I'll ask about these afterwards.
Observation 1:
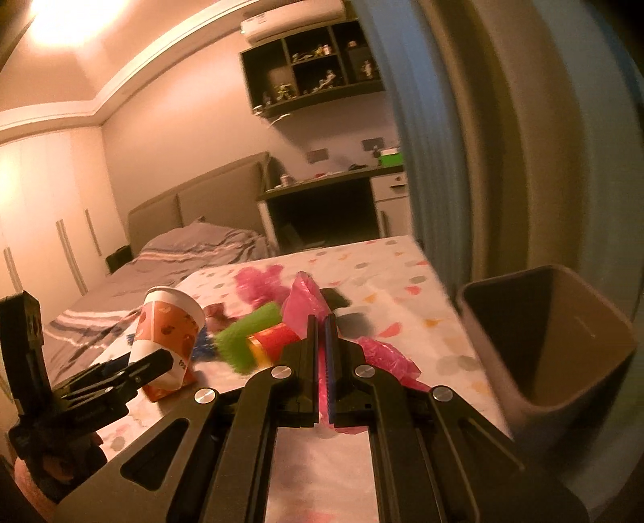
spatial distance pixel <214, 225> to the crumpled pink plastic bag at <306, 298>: 1899 millimeters
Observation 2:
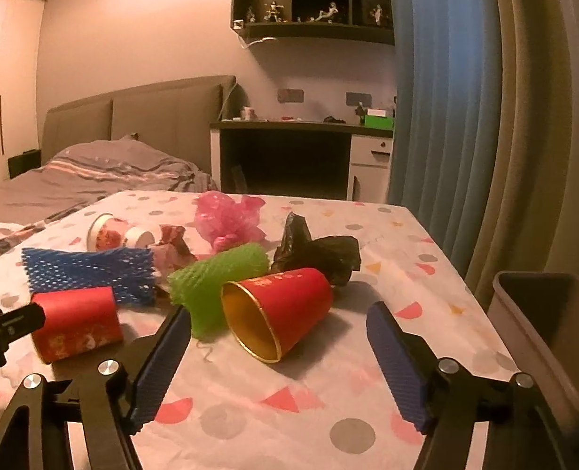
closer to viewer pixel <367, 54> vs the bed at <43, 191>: The bed at <43, 191>
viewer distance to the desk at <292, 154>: 1660 millimeters
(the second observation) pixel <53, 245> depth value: 401 millimeters
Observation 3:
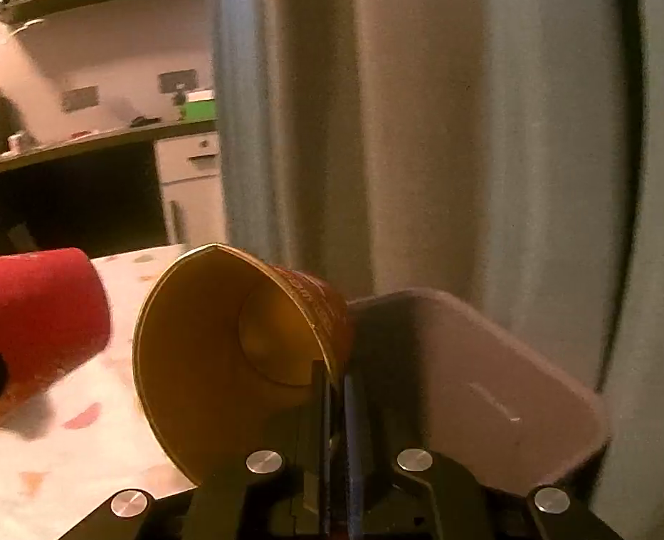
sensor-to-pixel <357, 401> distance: 100 millimeters
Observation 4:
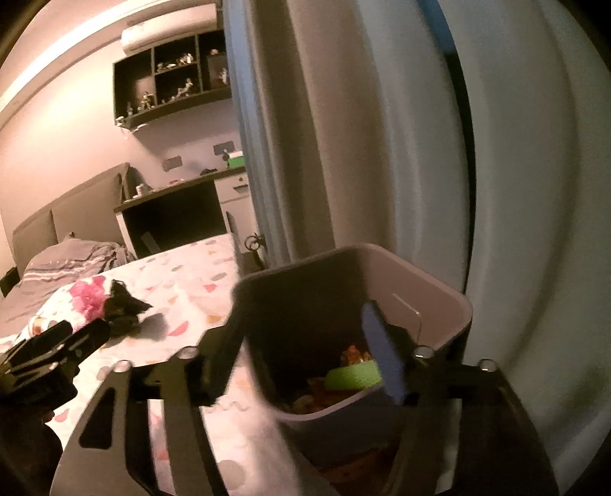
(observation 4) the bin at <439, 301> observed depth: 242 millimeters
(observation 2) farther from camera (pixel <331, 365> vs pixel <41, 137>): Pixel <41, 137>
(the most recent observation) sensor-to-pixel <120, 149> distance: 1430 millimeters
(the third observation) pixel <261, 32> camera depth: 510 millimeters
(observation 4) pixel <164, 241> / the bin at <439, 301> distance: 1839 millimeters
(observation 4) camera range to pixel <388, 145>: 287 millimeters
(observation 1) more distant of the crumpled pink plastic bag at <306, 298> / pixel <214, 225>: Pixel <214, 225>
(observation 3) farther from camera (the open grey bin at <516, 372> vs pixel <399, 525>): The open grey bin at <516, 372>
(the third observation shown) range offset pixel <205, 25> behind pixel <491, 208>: 1390 millimeters
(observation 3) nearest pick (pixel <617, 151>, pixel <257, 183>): Pixel <617, 151>
